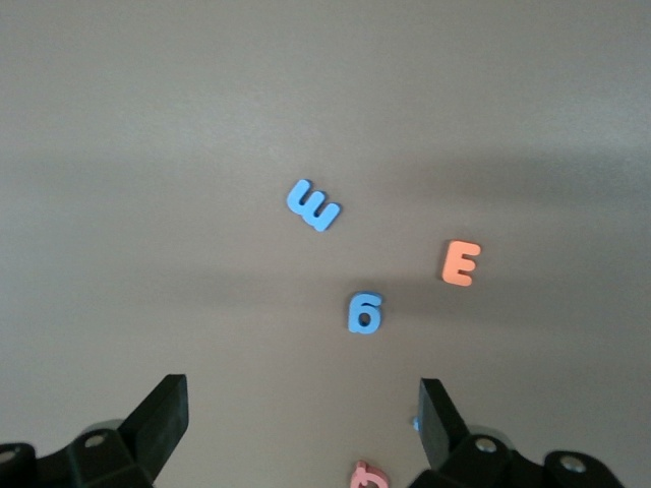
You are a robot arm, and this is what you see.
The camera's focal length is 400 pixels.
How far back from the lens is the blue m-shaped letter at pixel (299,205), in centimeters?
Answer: 29.2
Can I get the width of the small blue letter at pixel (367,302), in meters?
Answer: 0.024
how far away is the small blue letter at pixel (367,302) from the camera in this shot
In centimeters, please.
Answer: 29.9
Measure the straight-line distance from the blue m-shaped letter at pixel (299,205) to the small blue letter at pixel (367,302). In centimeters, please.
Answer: 8.9
